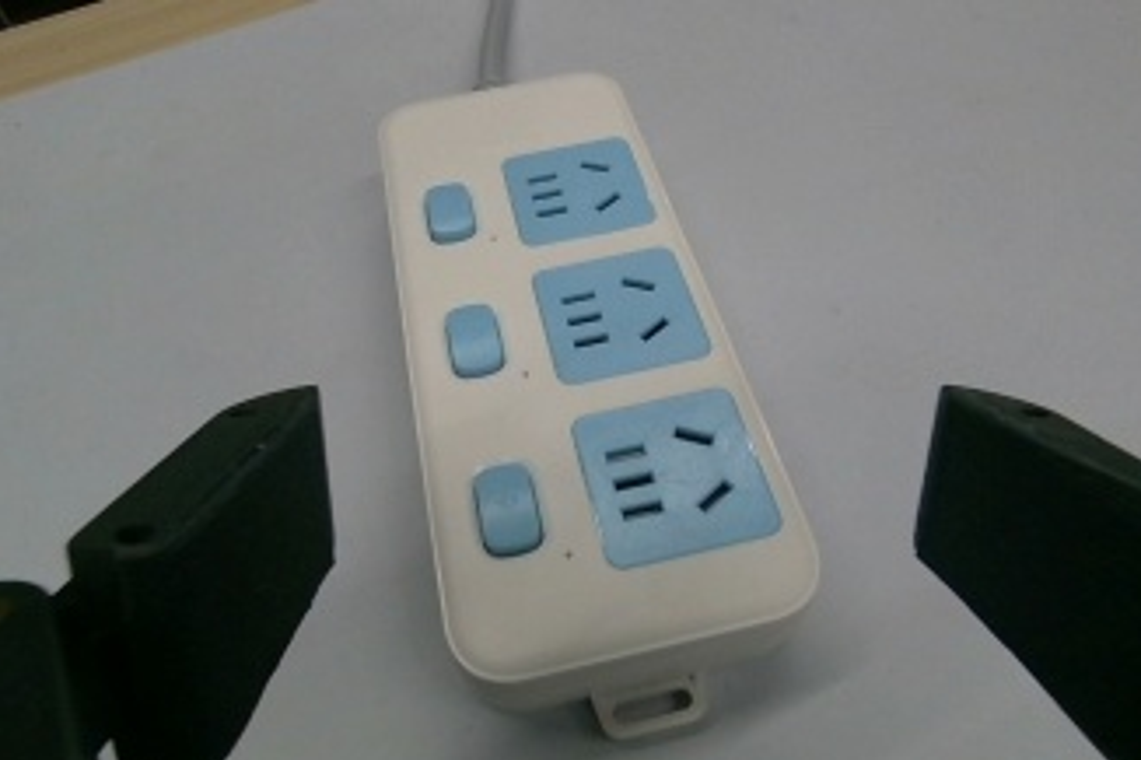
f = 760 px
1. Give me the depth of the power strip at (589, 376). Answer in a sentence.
The camera's distance to the power strip at (589, 376) comes out to 161 millimeters.
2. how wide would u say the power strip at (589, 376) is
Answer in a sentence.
The real width of the power strip at (589, 376) is roughly 68 millimeters.
